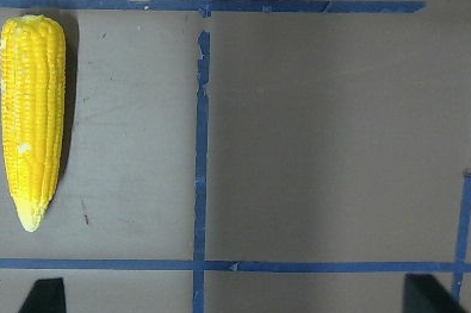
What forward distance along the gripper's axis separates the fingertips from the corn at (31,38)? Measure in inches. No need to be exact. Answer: Close to 11 inches.
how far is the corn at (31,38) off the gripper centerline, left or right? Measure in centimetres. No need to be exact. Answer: 13 centimetres to the left or so.
